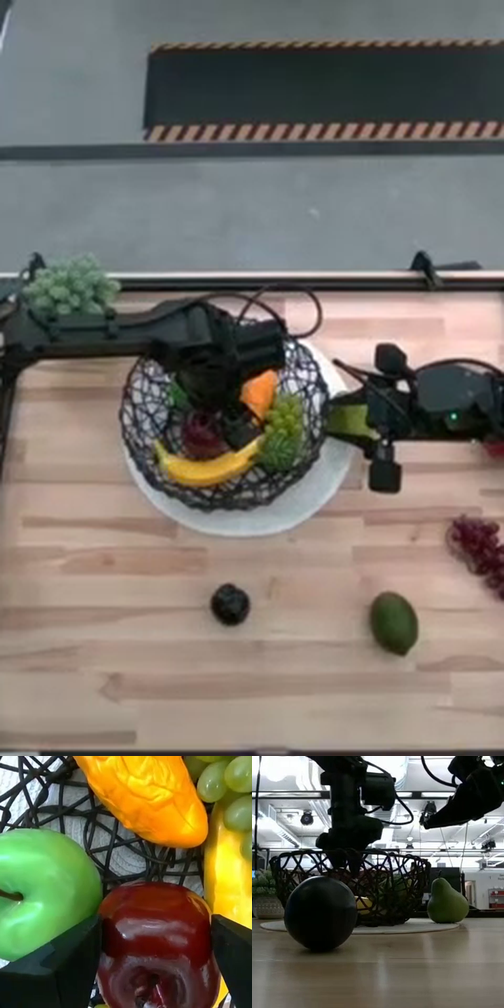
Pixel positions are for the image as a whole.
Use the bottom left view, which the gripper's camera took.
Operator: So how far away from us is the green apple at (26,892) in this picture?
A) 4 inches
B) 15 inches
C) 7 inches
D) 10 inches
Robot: A)
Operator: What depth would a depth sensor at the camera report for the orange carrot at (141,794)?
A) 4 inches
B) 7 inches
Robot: A)
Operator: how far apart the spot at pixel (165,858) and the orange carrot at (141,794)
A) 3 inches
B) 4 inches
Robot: A)
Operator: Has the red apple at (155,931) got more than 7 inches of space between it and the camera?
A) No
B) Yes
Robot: A)
